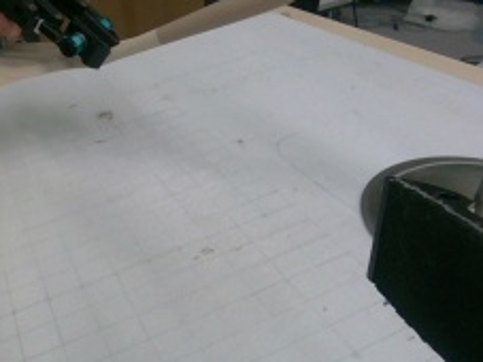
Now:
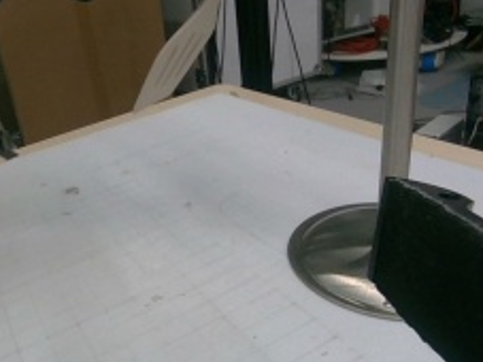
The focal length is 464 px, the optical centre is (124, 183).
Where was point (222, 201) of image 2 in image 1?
[279, 140]
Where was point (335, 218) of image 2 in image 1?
[417, 172]
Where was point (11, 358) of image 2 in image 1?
[41, 307]
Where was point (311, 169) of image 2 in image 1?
[385, 110]
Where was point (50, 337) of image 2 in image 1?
[84, 286]
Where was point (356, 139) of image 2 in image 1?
[435, 77]
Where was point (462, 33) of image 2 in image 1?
out of view
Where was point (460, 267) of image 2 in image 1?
on the gripper
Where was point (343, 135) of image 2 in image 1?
[422, 72]
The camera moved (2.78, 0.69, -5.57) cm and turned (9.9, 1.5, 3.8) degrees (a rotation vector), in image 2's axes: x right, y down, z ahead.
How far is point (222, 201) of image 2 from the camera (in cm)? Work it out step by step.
In image 1: (279, 140)
Lens distortion: small
Corrected for the turn = (279, 140) rotated by (-9.9, -1.5, -3.8) degrees = (265, 211)
Shift in x = 265 − 222 = 43 px
Pixels from centre = 265 − 124 = 141 px
Depth = (focal length × move right − pixels from centre × move ahead) ÷ shift = (464 × 2.78 − 141 × (-5.57)) ÷ 43 = (1289.92 − (-785.37)) ÷ 43 = 2075.29 ÷ 43 = 48.3 cm
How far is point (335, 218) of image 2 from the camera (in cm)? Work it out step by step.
In image 1: (417, 172)
Lens distortion: small
Corrected for the turn = (417, 172) rotated by (-9.9, -1.5, -3.8) degrees = (404, 233)
Shift in x = 404 − 335 = 69 px
Pixels from centre = 404 − 124 = 280 px
Depth = (focal length × move right − pixels from centre × move ahead) ÷ shift = (464 × 2.78 − 280 × (-5.57)) ÷ 69 = (1289.92 − (-1559.6)) ÷ 69 = 2849.52 ÷ 69 = 41.3 cm
